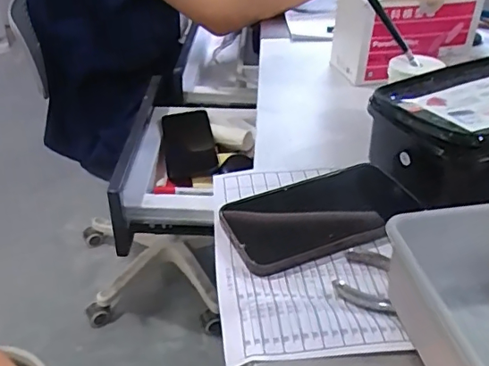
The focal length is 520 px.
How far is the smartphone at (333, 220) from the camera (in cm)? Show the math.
Edges: (232, 244), (403, 188)
Real size across the view: about 15.2 cm
Size in the image = sqrt((403 - 232)^2 + (244 - 188)^2) = 180 px
Depth = focal length * real size / size in the image = 520 * 15.2 / 180 = 43.9 cm
